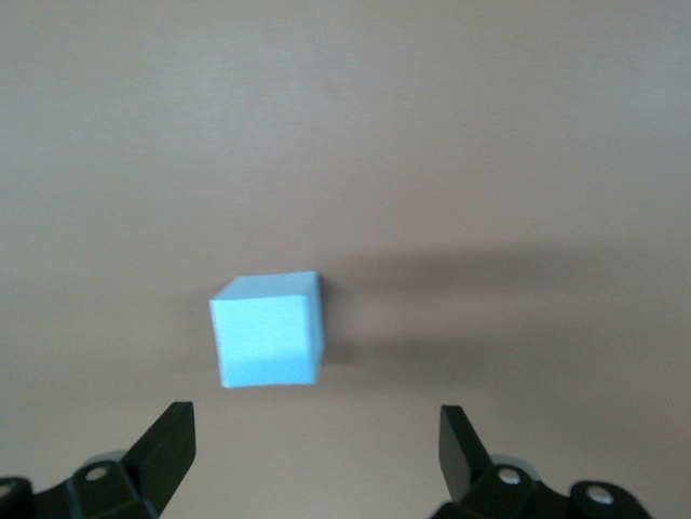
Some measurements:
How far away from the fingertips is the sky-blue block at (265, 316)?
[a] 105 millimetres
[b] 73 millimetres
a
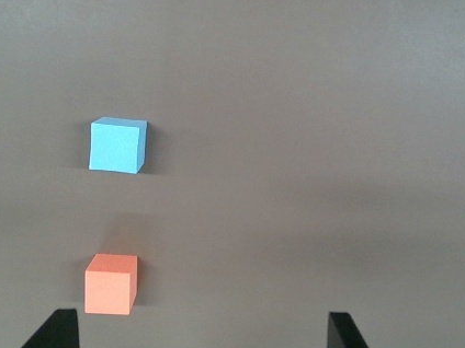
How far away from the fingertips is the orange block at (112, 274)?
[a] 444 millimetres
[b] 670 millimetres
a
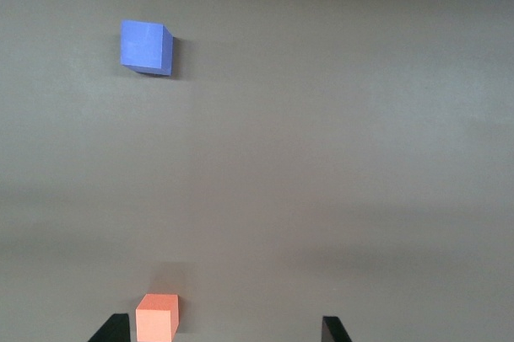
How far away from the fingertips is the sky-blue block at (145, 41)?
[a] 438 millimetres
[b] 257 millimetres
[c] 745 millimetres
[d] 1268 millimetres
a
